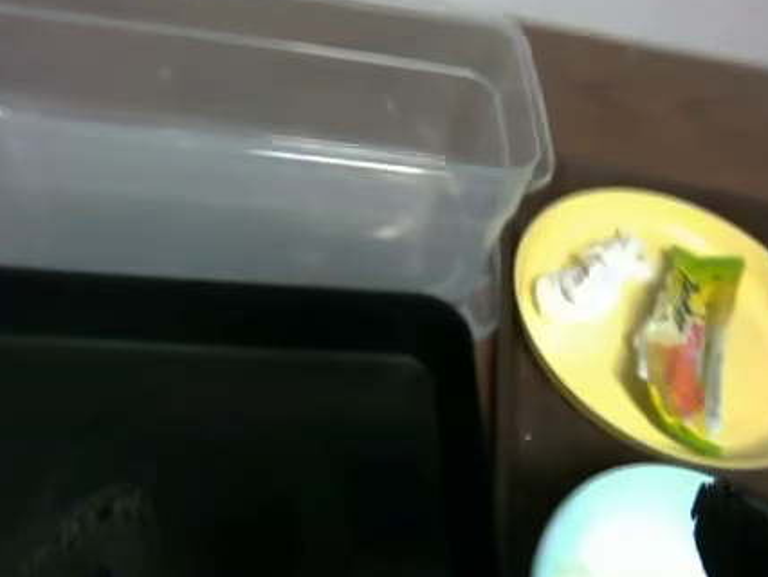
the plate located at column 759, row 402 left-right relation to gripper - right
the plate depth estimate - 0.31 m
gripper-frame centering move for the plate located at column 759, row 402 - right 0.18 m; down 0.11 m
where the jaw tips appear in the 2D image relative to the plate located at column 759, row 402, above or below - below
